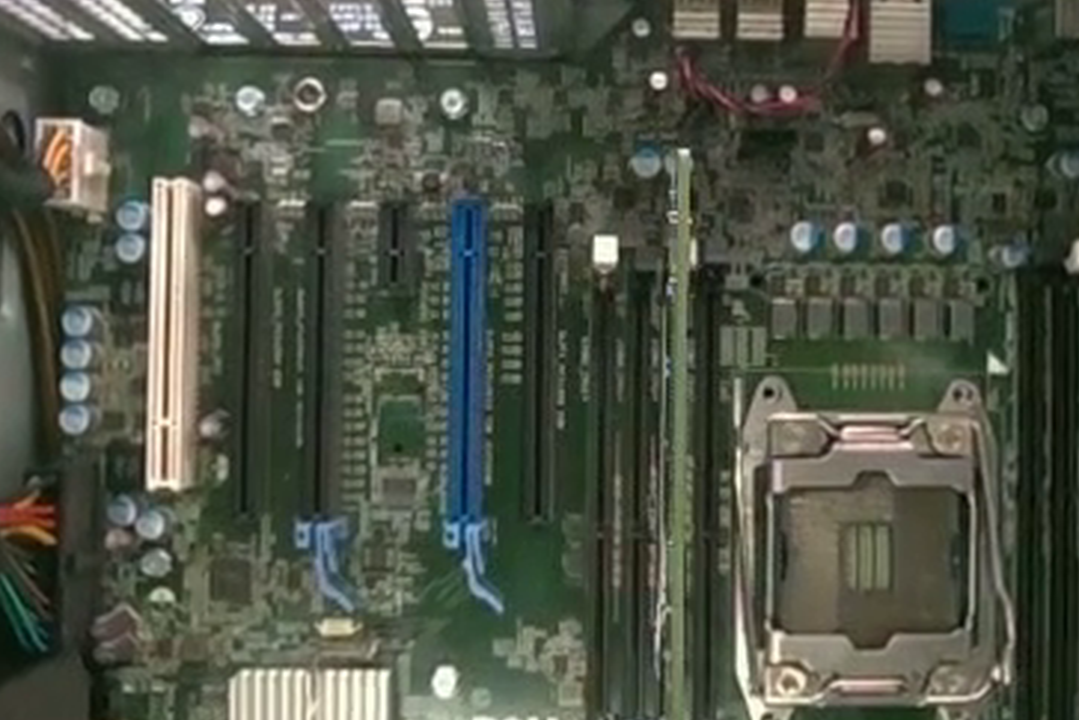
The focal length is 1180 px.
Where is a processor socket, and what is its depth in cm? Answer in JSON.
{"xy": [872, 590], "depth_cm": 33.8}
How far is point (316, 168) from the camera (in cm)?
33.8
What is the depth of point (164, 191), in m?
0.322
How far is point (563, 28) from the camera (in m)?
0.310
